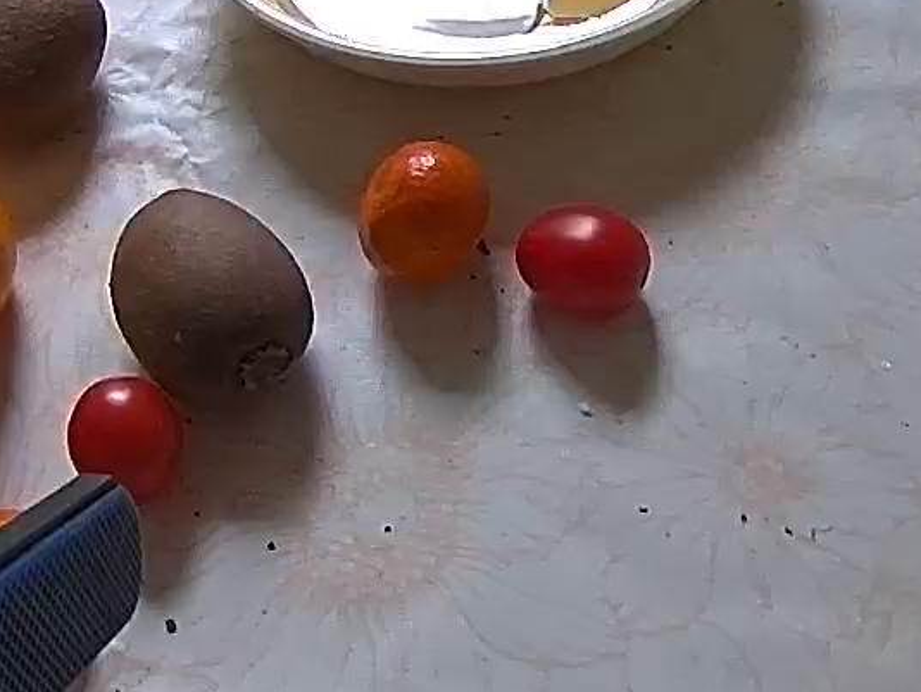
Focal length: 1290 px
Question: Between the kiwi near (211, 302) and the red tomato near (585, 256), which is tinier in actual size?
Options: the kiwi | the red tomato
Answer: the red tomato

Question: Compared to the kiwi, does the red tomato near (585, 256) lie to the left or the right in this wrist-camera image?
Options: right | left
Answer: right

